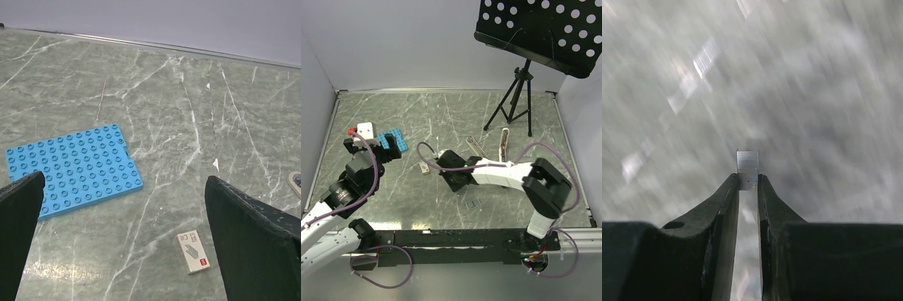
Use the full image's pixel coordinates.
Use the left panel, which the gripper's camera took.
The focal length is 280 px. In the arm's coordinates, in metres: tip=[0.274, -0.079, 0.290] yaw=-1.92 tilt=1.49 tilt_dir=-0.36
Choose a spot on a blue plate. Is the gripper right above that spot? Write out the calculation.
Blue plate: at (76, 167)
Going straight down, the gripper lands at: (100, 275)
Offset right in the picture ≈ -0.053 m
Offset up in the picture ≈ 0.153 m
Picture right, in the arm's axes = (cos(yaw), sin(yaw)) = (cos(-1.92), sin(-1.92)) = (-0.342, -0.940)
Picture up, in the arm's axes = (-sin(yaw), cos(yaw)) = (0.940, -0.342)
Move = offset right × picture right + offset up × picture up = -0.053 × (-0.342, -0.940) + 0.153 × (0.940, -0.342) = (0.162, -0.003) m
Goal = tip + move = (0.274, -0.079) + (0.162, -0.003) = (0.436, -0.082) m
Distance to move = √(0.162² + (-0.003)²) = 0.162 m
Lined up (within 0.02 m)? 0.162 ≥ 0.02, so no
